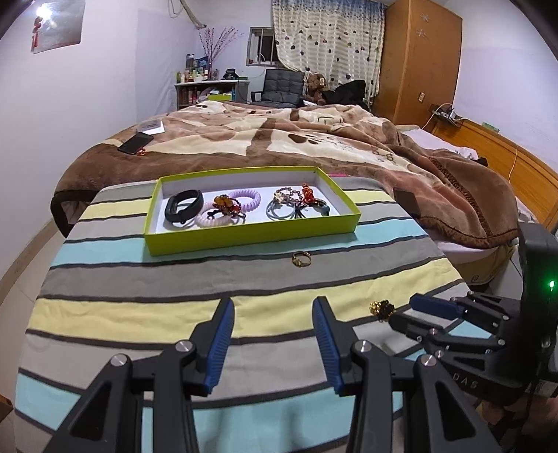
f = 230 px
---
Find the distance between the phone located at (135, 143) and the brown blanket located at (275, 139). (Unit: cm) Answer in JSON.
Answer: {"answer_cm": 53.8}
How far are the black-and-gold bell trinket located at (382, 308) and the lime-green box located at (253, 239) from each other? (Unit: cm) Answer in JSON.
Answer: {"answer_cm": 16.4}
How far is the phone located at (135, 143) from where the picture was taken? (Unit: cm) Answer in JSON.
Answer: {"answer_cm": 68.0}
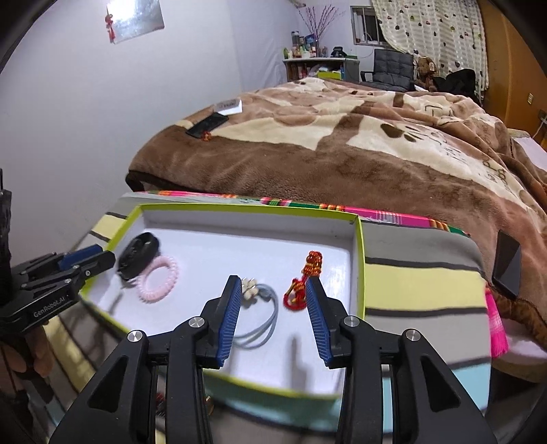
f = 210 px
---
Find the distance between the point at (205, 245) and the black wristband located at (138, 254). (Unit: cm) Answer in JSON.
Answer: {"answer_cm": 8.1}
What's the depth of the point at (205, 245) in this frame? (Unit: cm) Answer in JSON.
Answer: {"answer_cm": 22.3}
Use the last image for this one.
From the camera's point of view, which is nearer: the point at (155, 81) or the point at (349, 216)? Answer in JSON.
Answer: {"answer": "point at (349, 216)"}
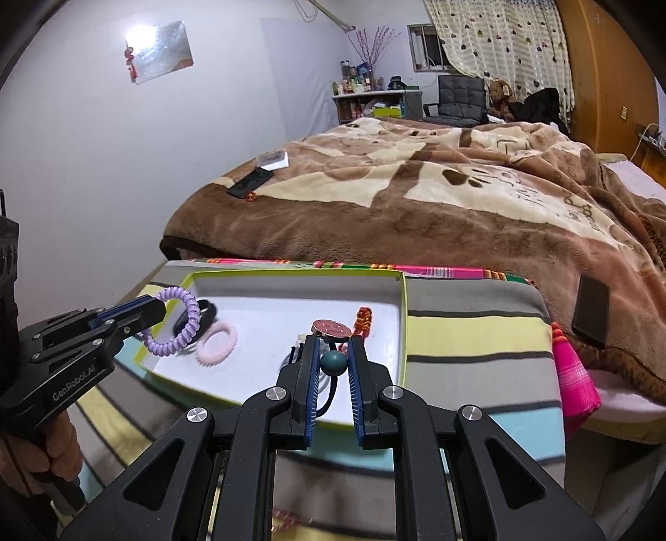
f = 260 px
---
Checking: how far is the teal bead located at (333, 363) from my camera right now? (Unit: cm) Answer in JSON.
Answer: {"answer_cm": 10.7}
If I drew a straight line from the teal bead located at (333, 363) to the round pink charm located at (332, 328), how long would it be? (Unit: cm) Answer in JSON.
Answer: {"answer_cm": 2.5}
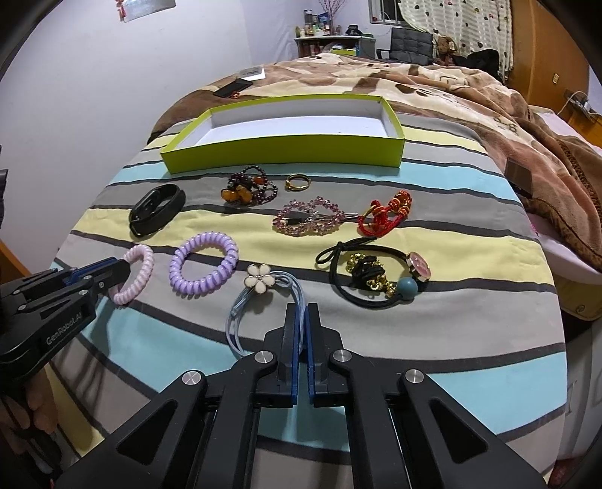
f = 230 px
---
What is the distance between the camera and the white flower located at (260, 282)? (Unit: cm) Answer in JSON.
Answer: {"answer_cm": 12.9}
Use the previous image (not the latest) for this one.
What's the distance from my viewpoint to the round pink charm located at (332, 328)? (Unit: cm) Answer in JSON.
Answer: {"answer_cm": 12.9}
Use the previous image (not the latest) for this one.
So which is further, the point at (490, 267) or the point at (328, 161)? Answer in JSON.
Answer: {"answer": "point at (328, 161)"}
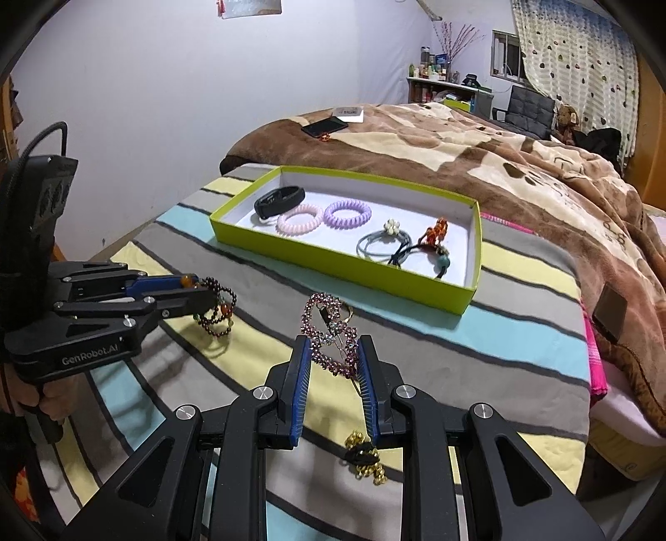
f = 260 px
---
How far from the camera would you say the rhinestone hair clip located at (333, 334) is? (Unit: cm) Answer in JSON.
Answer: {"answer_cm": 12.5}
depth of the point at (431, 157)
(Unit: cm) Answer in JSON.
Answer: {"answer_cm": 60.6}
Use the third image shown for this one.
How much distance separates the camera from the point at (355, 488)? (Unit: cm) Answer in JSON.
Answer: {"answer_cm": 13.6}
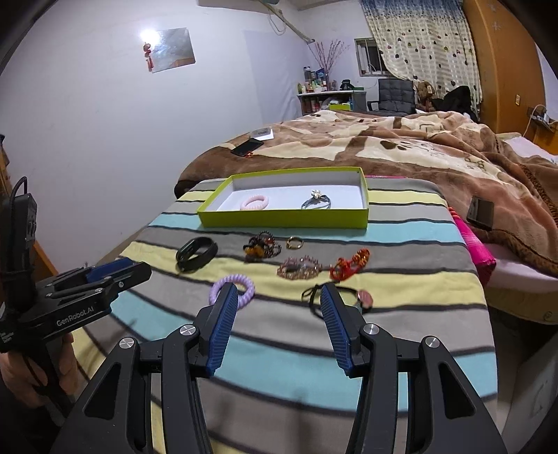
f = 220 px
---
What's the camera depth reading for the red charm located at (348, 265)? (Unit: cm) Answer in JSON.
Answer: {"answer_cm": 22.8}
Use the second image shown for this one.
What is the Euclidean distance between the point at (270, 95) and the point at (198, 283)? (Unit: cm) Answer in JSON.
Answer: {"answer_cm": 94.9}
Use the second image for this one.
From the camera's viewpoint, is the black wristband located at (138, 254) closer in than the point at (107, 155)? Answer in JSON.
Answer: {"answer": true}
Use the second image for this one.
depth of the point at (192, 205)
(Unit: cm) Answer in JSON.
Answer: {"answer_cm": 22.7}
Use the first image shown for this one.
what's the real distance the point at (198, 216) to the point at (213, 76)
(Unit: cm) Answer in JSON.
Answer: {"answer_cm": 271.0}
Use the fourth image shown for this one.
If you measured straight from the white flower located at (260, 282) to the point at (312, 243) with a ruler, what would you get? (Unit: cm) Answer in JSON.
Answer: {"answer_cm": 4.7}
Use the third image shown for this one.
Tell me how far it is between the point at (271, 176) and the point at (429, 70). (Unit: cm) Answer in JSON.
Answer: {"answer_cm": 212.7}
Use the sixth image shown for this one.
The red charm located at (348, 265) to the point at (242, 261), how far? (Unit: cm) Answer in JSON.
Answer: {"answer_cm": 13.3}
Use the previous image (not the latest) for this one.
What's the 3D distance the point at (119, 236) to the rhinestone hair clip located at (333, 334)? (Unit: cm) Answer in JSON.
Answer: {"answer_cm": 164.9}
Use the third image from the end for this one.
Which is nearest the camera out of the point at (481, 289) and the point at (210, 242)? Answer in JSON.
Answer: {"answer": "point at (481, 289)"}
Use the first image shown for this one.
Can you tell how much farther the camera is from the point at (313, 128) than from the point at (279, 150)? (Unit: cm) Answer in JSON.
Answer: {"answer_cm": 31.7}
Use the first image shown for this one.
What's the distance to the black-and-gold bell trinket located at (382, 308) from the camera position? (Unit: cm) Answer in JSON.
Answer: {"answer_cm": 20.2}
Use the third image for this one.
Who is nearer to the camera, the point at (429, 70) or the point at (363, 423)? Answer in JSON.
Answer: {"answer": "point at (363, 423)"}
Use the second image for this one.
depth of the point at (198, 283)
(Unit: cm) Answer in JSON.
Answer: {"answer_cm": 18.9}
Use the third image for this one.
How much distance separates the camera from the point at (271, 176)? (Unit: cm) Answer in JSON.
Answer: {"answer_cm": 79.9}
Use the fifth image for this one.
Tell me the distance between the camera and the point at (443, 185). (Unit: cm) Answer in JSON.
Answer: {"answer_cm": 48.4}
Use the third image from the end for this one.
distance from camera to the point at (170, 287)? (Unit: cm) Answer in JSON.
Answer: {"answer_cm": 14.5}
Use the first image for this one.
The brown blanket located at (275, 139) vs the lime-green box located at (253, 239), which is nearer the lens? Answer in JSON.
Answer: {"answer": "lime-green box"}
